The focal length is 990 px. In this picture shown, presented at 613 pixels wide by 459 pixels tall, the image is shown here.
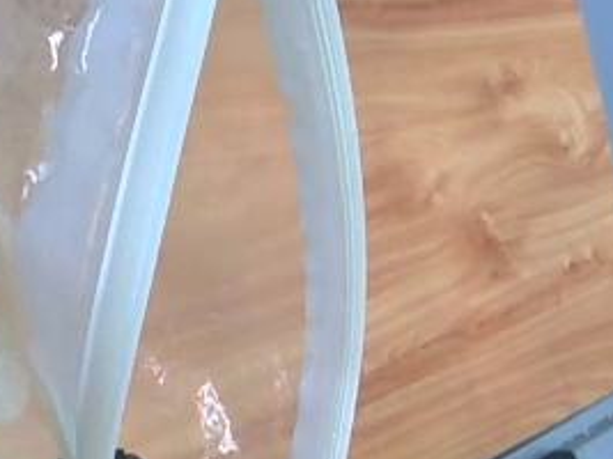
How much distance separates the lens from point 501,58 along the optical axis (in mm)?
644

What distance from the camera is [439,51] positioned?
600mm

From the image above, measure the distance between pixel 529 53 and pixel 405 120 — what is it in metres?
0.138

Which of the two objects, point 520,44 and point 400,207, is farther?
point 520,44

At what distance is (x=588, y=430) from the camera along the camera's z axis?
25.40 inches

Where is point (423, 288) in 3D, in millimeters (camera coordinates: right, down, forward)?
(60, 33, 555)

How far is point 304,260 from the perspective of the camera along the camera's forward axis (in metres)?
0.483

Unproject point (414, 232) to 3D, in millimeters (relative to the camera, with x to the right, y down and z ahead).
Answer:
(55, 3, 556)

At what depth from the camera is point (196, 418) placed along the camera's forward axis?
428 millimetres

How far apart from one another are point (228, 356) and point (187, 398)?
0.031 m

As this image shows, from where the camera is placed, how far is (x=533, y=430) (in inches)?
23.82

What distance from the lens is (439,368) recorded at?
0.552 meters

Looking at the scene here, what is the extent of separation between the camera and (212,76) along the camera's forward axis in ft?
1.544

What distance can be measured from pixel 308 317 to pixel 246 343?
0.035 metres

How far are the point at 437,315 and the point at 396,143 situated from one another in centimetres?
9.5
